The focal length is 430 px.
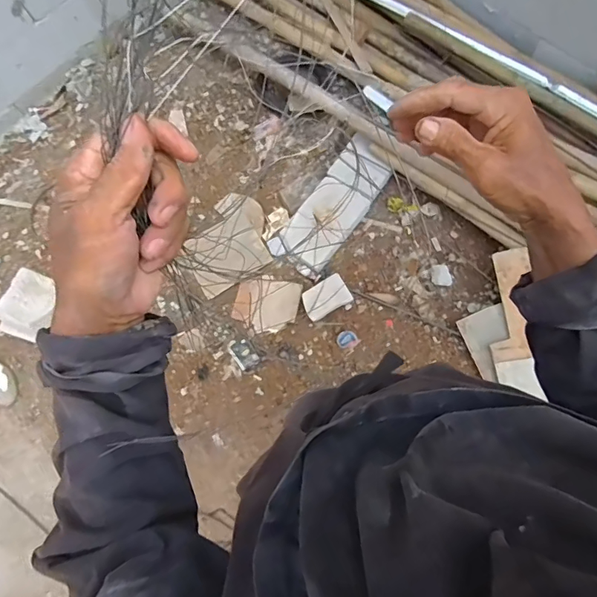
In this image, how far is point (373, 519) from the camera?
227mm

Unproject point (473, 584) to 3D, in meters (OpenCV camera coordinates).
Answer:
(0.068, 0.111, 0.162)

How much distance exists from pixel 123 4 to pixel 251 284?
4.165 feet

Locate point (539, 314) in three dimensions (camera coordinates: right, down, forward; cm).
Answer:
(23.0, 1.5, 39.3)

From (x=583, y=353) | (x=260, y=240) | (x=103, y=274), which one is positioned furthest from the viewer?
(x=260, y=240)

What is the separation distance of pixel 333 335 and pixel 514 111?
1.259 metres

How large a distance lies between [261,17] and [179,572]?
199.3cm

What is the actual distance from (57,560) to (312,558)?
0.732 ft

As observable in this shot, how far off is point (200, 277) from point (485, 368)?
42.06 inches

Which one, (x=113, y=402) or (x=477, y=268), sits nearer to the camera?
(x=113, y=402)

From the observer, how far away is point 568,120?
4.810 feet

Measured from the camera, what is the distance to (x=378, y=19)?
1.671 m

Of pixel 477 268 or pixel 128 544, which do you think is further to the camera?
pixel 477 268

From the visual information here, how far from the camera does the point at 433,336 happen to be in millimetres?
1514

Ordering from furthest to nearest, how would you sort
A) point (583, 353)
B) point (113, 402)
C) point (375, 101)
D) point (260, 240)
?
point (260, 240) → point (375, 101) → point (583, 353) → point (113, 402)

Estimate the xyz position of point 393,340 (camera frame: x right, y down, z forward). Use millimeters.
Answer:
(348, 152, 1538)

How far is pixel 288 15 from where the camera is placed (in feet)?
5.585

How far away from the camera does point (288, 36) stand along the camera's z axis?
177.3cm

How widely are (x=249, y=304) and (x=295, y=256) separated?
0.817 feet

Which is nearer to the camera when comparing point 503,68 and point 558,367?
point 558,367

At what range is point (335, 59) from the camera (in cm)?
166.0

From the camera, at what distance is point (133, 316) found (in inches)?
12.59

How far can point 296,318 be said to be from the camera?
156.8cm
